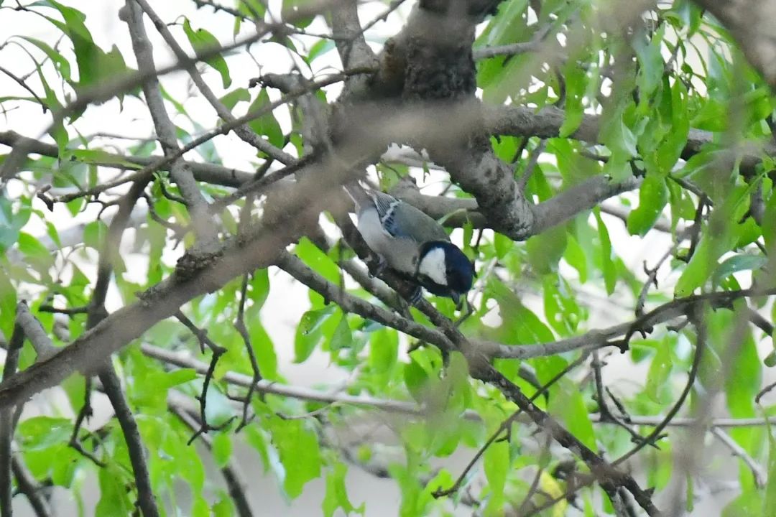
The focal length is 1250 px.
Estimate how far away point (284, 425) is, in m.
1.169
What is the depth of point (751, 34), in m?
0.655
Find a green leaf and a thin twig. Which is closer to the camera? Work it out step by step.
Green leaf: at (606, 254), depth ≈ 107.2 cm
Thin twig: at (677, 403), depth ≈ 91.4 cm
Depths: 91.4 < 107.2
Closer to the camera: thin twig
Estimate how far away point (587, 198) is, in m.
1.090
